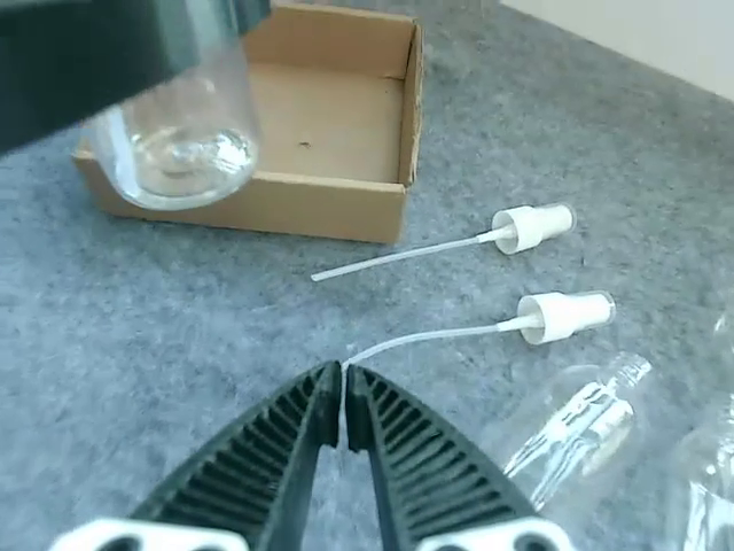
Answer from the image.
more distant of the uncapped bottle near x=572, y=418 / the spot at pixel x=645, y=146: spot at pixel x=645, y=146
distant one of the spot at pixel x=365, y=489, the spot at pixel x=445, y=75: spot at pixel x=445, y=75
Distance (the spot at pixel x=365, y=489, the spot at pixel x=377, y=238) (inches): 4.7
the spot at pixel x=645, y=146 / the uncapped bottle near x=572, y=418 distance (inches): 8.0
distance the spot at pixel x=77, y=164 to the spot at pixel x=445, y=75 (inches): 9.4
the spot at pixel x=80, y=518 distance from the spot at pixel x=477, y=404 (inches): 6.2
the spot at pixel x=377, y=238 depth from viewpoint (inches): 10.3
